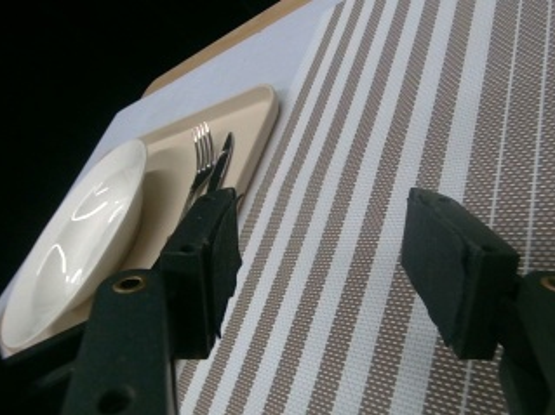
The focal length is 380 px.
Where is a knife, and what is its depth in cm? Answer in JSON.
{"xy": [227, 151], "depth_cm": 30.5}
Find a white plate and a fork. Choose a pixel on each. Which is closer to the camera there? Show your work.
White plate: at (84, 243), depth: about 41.3 cm
Fork: at (200, 131), depth: about 35.7 cm
Depths: 35.7 < 41.3
Closer: fork
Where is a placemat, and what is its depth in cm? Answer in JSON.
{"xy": [481, 99], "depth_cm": 17.3}
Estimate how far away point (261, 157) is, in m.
0.273
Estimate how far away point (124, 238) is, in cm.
31.3
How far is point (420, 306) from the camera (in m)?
0.141
